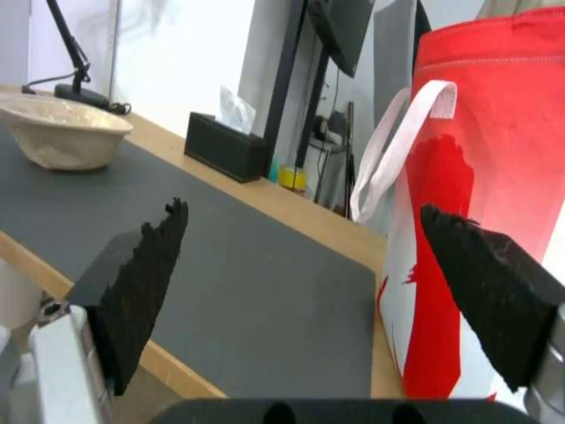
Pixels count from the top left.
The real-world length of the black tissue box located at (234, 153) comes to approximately ten inches.
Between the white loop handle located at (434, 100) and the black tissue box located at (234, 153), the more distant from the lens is the black tissue box.
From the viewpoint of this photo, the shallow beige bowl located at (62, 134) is eighteen inches away.
